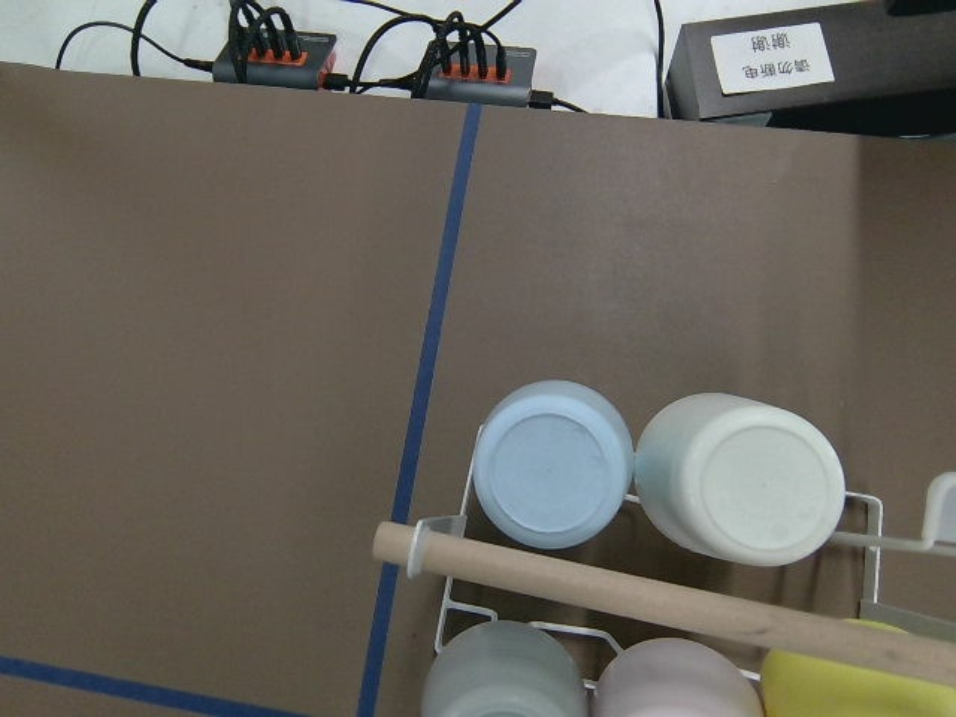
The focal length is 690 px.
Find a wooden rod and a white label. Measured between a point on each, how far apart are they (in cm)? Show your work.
Wooden rod: at (539, 575), depth: about 23.4 cm
White label: at (774, 59), depth: about 50.1 cm
Offset across the image: about 34.9 cm
Depth offset = 50.1 - 23.4 = 26.7 cm
Straight-line distance = sqrt(offset across the image^2 + depth offset^2) = sqrt(34.9^2 + 26.7^2) = 43.9 cm
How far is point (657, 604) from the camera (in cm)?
22.9
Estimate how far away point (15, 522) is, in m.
0.430
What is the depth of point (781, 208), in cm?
43.8
